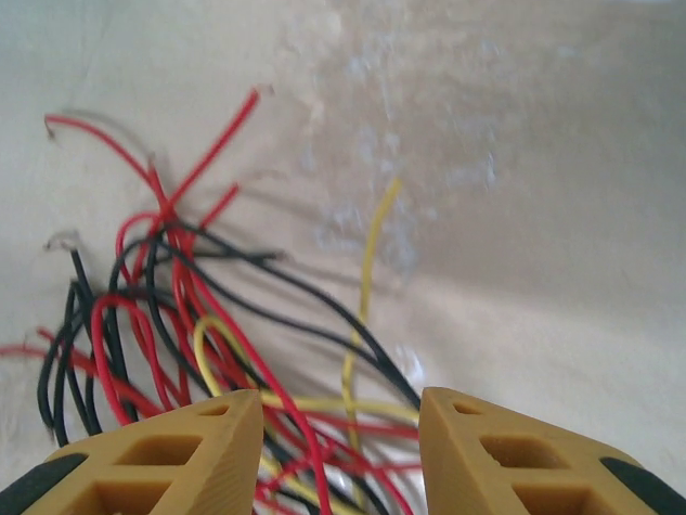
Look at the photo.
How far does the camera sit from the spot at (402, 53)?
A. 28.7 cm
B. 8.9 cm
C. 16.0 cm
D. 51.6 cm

C

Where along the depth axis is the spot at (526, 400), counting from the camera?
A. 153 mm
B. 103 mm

A

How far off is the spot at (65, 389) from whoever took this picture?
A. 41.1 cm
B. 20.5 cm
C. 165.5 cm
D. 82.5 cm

B

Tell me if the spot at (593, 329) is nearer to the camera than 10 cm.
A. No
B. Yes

A

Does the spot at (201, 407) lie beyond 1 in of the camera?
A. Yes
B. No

A

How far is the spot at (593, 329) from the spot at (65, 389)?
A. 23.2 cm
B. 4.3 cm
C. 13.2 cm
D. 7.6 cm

A

